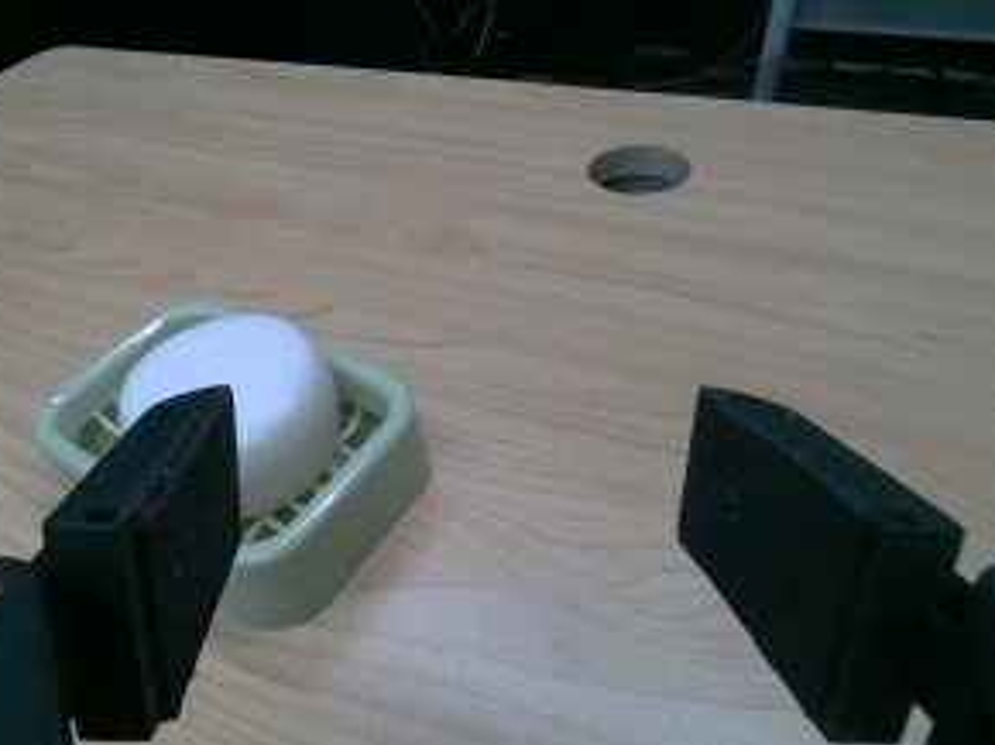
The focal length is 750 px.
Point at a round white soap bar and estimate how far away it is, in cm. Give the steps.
Location: (248, 351)
Opposite edges: (161, 341), (328, 462)
Size in the image = √((328 − 161)² + (462 − 341)²) = 206 px
Physical size ≈ 6.7 cm
Depth = focal length × physical size / size in the image = 750 × 6.7 / 206 = 24.4 cm
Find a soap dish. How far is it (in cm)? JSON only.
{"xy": [307, 544], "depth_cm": 20.7}
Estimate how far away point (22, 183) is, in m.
0.468
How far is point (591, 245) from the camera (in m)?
0.336
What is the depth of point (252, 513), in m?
0.224
